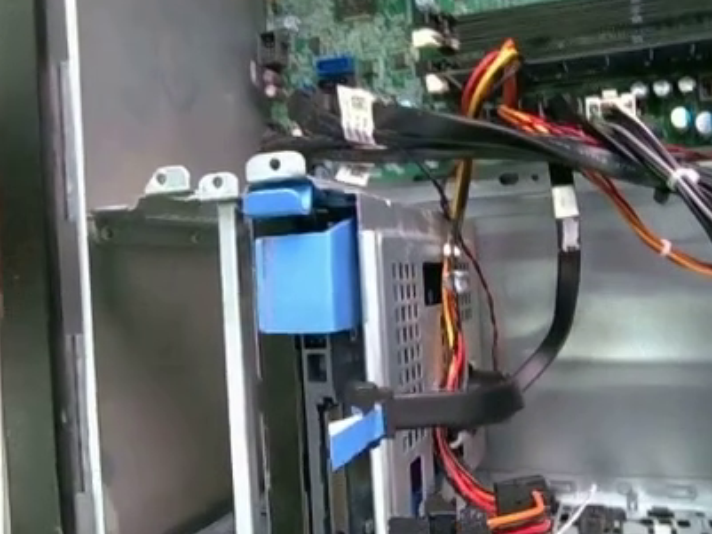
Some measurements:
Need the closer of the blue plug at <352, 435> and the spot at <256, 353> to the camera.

blue plug at <352, 435>

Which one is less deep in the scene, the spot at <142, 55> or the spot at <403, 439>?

spot at <403, 439>

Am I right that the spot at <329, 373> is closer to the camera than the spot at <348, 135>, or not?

Yes

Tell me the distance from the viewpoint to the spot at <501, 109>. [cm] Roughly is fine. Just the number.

27

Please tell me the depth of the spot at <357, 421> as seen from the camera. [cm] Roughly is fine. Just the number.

14

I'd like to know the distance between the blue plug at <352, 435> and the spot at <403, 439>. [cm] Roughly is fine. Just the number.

8

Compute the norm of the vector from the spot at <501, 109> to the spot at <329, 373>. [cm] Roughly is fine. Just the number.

13

